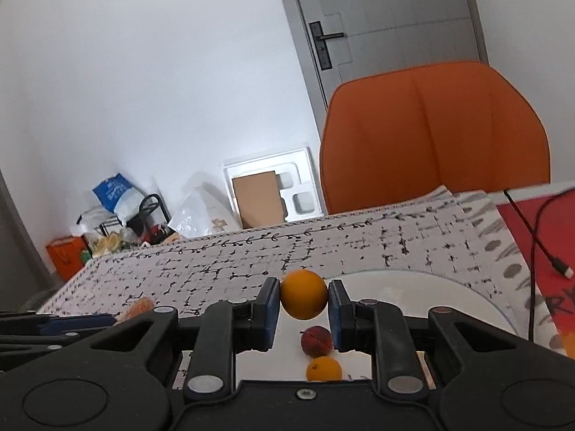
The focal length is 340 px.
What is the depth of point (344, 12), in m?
1.37
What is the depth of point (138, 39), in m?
1.53
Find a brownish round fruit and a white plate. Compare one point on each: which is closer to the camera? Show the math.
Brownish round fruit: at (302, 291), depth ≈ 12.4 cm
White plate: at (414, 291), depth ≈ 24.3 cm
Comparison: 12.4 < 24.3
Closer to the camera: brownish round fruit
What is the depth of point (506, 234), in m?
0.30
